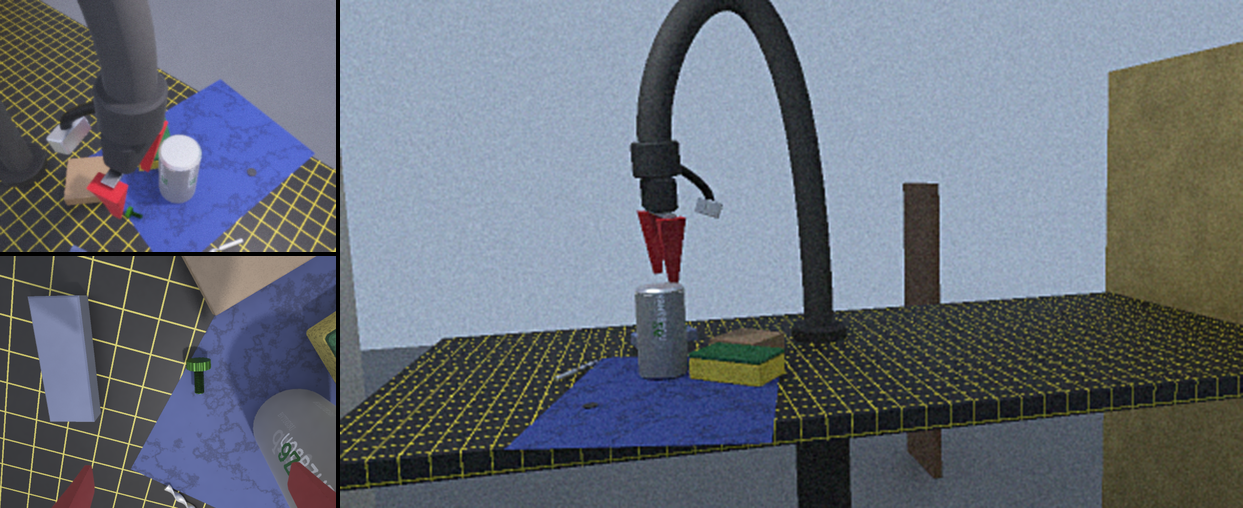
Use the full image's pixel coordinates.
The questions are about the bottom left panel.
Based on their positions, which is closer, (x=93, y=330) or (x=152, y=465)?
(x=93, y=330)

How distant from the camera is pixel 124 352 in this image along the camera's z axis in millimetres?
210

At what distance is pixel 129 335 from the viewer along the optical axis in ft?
0.676

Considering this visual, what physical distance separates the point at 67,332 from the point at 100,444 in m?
0.109

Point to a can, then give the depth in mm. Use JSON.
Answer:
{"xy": [298, 436], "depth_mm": 155}

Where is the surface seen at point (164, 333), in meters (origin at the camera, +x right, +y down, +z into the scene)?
(-0.003, -0.039, 0.204)

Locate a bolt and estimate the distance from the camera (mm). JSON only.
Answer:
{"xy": [198, 369], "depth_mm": 191}

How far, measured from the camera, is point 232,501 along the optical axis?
0.822ft

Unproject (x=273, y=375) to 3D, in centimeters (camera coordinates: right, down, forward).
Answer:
(8.6, -0.5, 20.9)

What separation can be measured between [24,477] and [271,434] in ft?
0.781

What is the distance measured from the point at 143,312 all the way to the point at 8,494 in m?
0.233

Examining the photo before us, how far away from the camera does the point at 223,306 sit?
6.74 inches

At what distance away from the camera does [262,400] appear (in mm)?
216

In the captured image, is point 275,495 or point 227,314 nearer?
point 227,314

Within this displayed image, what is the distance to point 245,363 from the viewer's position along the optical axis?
20.7cm

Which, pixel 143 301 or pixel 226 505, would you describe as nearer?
pixel 143 301

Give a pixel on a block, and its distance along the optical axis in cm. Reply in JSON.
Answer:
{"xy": [66, 356], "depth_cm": 19.4}

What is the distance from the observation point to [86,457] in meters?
0.245

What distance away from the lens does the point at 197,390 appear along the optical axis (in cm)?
20.3

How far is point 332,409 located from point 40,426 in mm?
238
